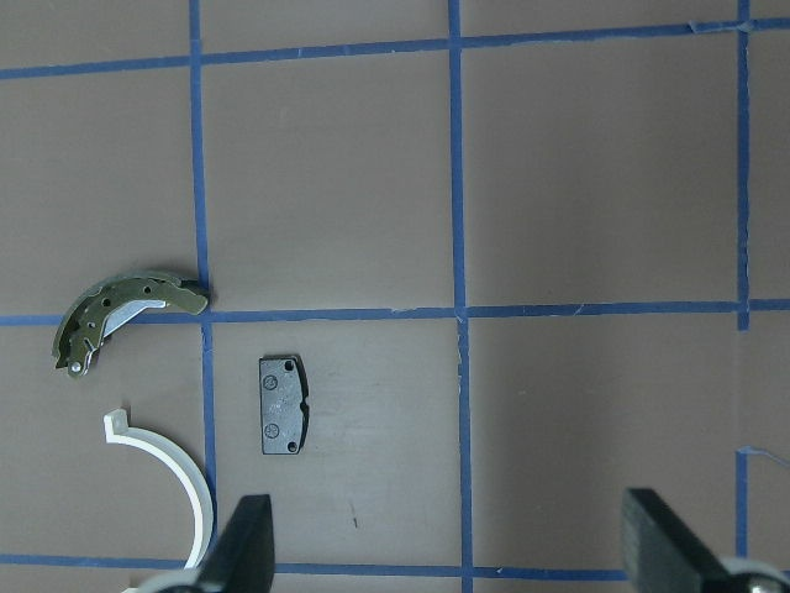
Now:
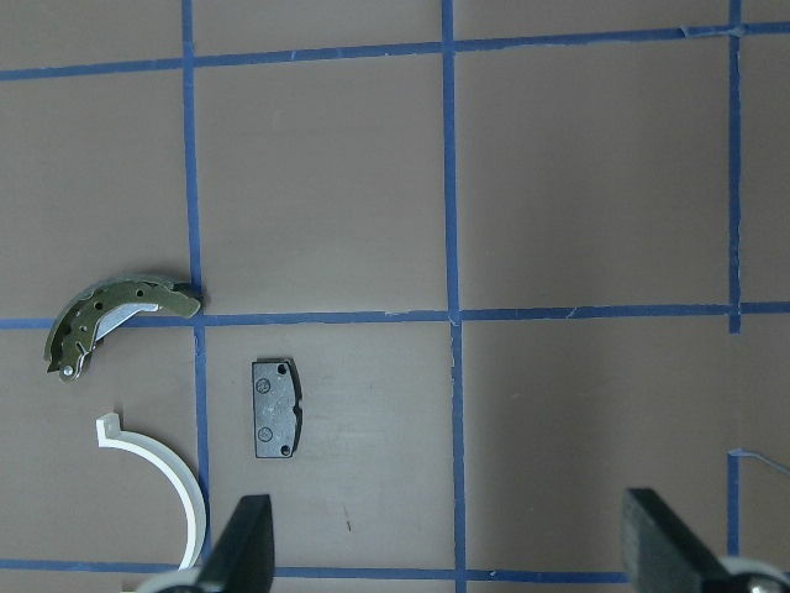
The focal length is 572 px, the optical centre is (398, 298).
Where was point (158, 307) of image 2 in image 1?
[166, 303]
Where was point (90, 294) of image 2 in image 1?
[98, 291]
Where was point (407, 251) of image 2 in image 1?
[414, 248]
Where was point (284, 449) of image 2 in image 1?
[291, 445]
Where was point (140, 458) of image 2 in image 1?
[147, 455]
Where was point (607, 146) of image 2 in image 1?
[615, 142]
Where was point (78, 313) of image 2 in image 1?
[86, 309]
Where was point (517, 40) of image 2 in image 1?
[525, 36]
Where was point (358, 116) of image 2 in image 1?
[365, 113]
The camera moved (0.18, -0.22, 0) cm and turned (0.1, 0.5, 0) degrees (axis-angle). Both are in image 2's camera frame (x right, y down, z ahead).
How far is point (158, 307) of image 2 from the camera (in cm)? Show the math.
Same point in image 1: (166, 303)
Lens distortion: small
Corrected for the turn = (166, 303) rotated by (-0.1, -0.5, 0) degrees = (160, 304)
Disparity in y = 304 - 307 = -3 px, too small to triangulate
Estimated depth ≈ 52.5 cm
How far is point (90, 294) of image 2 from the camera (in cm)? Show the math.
Same point in image 1: (98, 291)
Lens distortion: small
Corrected for the turn = (98, 291) rotated by (-0.1, -0.5, 0) degrees = (92, 292)
Disparity in x = 92 - 90 = 2 px, too small to triangulate
Estimated depth ≈ 52.1 cm
